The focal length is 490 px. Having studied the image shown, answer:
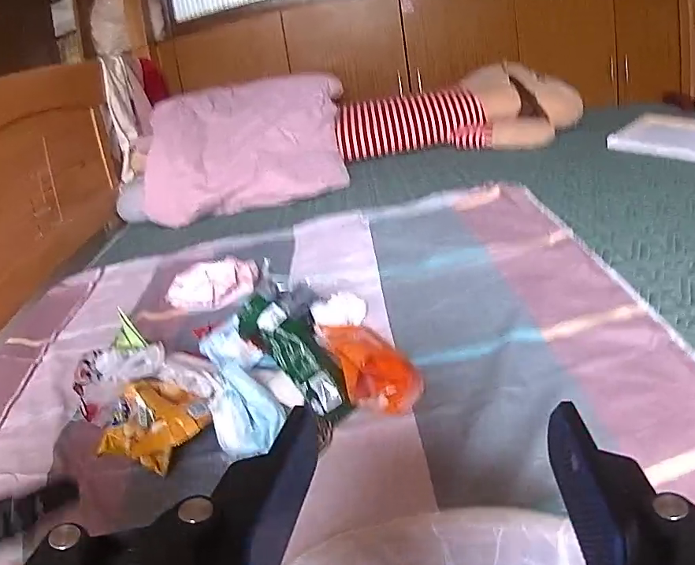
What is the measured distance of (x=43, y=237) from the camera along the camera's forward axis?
89.7 centimetres

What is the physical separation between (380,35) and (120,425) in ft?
4.638

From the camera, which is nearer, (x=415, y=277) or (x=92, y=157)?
(x=415, y=277)

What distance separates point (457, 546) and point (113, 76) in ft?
4.632

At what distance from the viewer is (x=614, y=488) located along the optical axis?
2.94 inches

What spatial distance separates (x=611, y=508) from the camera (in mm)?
70

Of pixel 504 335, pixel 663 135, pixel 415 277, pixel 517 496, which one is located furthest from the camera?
pixel 663 135

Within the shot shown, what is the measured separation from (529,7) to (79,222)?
1489 mm

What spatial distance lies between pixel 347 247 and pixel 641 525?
71.2cm

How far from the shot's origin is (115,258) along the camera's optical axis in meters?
0.977

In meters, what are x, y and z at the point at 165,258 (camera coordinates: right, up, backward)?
(-0.360, 0.048, -0.905)

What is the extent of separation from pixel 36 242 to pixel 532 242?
95.5cm

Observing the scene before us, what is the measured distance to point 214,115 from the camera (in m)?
1.176

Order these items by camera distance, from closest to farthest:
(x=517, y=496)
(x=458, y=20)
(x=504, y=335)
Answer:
(x=517, y=496) → (x=504, y=335) → (x=458, y=20)

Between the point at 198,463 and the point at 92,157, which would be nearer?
the point at 198,463

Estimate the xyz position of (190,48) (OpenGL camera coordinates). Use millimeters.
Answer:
(-564, 782, -1458)

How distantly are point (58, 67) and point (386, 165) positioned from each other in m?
0.869

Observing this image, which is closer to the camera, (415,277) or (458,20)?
(415,277)

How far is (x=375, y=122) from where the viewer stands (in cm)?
121.2

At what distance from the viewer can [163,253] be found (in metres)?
0.930

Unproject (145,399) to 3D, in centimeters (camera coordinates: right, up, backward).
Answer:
(-19.5, -10.7, -42.3)

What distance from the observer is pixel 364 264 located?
0.704 meters

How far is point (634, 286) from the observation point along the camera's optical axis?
51.3 centimetres
